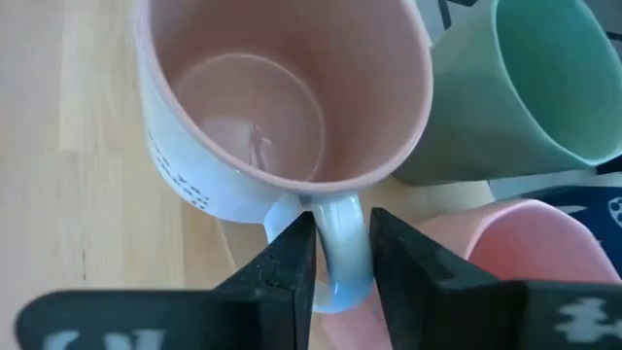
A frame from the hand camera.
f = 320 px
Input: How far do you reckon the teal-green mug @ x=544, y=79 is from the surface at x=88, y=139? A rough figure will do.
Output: The teal-green mug @ x=544, y=79 and the surface at x=88, y=139 sit about 331 mm from each other.
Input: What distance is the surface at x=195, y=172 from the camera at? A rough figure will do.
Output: The z-distance from the camera to the surface at x=195, y=172 is 95 mm.
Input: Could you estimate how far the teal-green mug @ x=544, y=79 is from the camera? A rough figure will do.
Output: The estimated depth of the teal-green mug @ x=544, y=79 from the camera is 165 mm.
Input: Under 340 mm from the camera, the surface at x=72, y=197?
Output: Yes.
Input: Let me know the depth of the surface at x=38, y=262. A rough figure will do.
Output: Relative to the camera, the surface at x=38, y=262 sits at a depth of 238 mm.
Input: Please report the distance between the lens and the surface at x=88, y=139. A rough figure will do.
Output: The surface at x=88, y=139 lies at roughly 268 mm from the camera.
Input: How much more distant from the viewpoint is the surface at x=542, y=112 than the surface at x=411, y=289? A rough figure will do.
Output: Subtracting the depth of the surface at x=411, y=289 from that of the surface at x=542, y=112 gives 88 mm.
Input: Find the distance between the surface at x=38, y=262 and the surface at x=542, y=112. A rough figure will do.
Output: The surface at x=38, y=262 and the surface at x=542, y=112 sit about 352 mm from each other.
